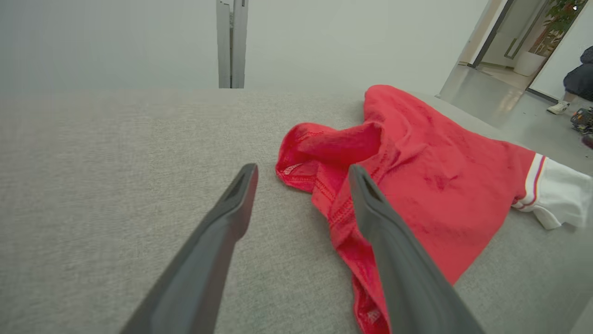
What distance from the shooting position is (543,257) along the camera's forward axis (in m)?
0.228

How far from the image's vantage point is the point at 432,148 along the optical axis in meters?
0.294

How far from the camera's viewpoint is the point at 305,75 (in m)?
0.765

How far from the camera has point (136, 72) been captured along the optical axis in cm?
57.0

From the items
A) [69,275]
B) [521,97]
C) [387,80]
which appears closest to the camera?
[69,275]

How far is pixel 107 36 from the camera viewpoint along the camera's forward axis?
0.502 meters

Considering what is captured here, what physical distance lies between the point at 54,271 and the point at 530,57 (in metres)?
5.593

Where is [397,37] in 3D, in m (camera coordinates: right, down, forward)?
(0.369, -0.445, 0.810)

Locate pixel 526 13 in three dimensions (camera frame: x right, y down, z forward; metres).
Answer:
(3.729, -2.373, 3.386)

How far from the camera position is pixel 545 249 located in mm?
237

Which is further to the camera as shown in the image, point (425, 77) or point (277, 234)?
point (425, 77)

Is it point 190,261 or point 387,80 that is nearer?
point 190,261

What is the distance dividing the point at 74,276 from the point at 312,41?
74.5 centimetres

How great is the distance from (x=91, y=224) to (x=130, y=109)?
0.176m

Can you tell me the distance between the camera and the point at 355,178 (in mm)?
96

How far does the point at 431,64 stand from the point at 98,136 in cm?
114.1

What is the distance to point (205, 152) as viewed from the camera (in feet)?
0.768

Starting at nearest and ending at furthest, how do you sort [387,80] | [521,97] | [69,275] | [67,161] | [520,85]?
1. [69,275]
2. [67,161]
3. [387,80]
4. [521,97]
5. [520,85]

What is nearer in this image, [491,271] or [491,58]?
[491,271]

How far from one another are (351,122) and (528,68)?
523.3 centimetres

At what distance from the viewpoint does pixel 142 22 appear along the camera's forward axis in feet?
1.688

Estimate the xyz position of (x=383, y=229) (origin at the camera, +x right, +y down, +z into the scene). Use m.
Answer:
(0.029, 0.023, 0.073)

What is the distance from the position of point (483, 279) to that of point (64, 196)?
1.168 feet
